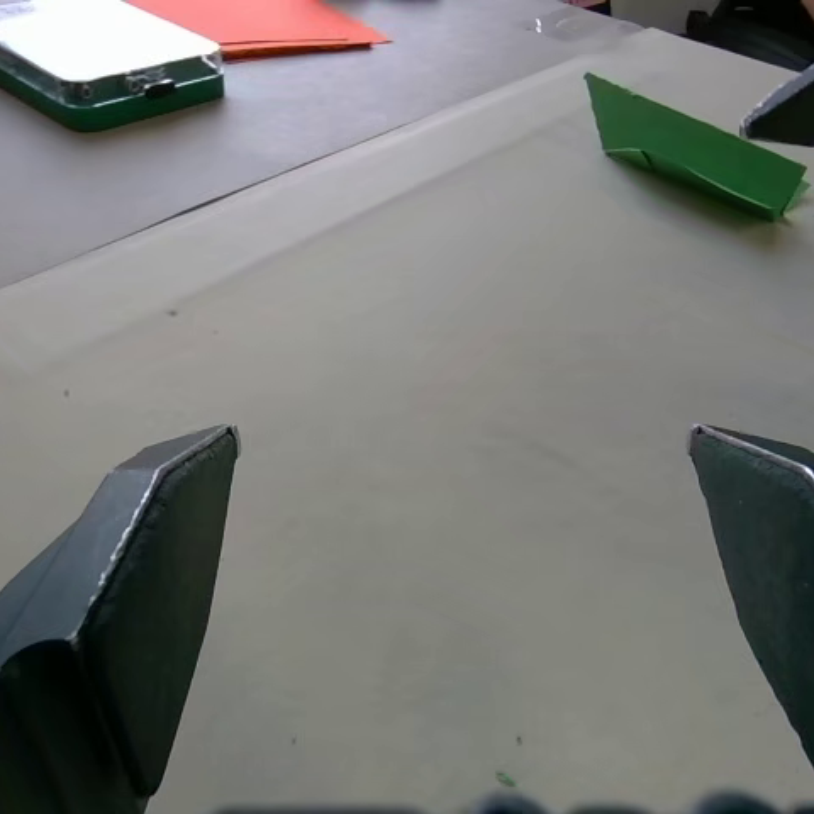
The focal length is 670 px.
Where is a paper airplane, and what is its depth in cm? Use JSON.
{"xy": [692, 143], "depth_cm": 35.7}
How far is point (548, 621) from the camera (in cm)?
18.0
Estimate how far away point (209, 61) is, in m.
0.38
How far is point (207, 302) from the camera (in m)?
0.26
